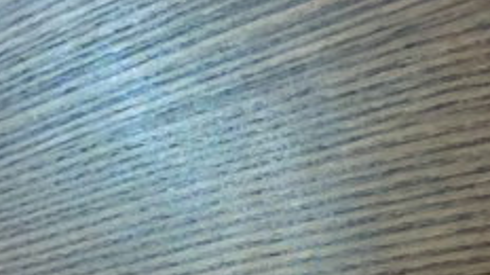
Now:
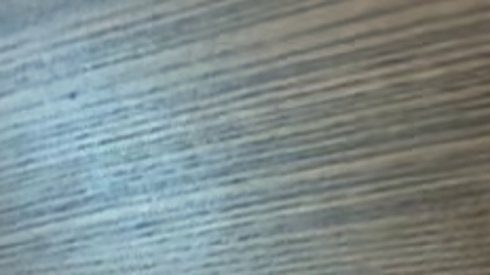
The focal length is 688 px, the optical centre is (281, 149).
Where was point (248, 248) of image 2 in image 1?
[90, 160]
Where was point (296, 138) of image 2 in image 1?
[117, 35]
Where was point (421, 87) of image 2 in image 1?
out of view
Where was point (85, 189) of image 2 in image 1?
out of view
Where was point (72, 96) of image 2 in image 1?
out of view
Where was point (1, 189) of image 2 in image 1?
out of view
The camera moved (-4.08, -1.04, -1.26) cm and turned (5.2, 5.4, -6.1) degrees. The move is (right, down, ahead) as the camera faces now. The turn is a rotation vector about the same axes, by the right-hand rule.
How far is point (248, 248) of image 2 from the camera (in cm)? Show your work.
Match in image 1: (90, 160)
Lens distortion: small
With the camera's turn undone = (90, 160) rotated by (-5.2, -5.4, 6.1) degrees = (14, 199)
Disparity in x = 14 − 248 = -234 px
Pixels from centre = 14 − 281 = -267 px
Depth = (focal length × move right − pixels from centre × move ahead) ÷ disparity = (688 × (-4.08) − (-267) × (-1.26)) ÷ (-234) = (-2807.04 − 336.42) ÷ (-234) = -3143.46 ÷ (-234) = 13.4 cm
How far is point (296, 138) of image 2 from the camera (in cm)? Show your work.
Match in image 1: (117, 35)
Lens distortion: small
With the camera's turn undone = (117, 35) rotated by (-5.2, -5.4, 6.1) degrees = (59, 76)
Disparity in x = 59 − 296 = -237 px
Pixels from centre = 59 − 281 = -222 px
Depth = (focal length × move right − pixels from centre × move ahead) ÷ disparity = (688 × (-4.08) − (-222) × (-1.26)) ÷ (-237) = (-2807.04 − 279.72) ÷ (-237) = -3086.76 ÷ (-237) = 13.0 cm
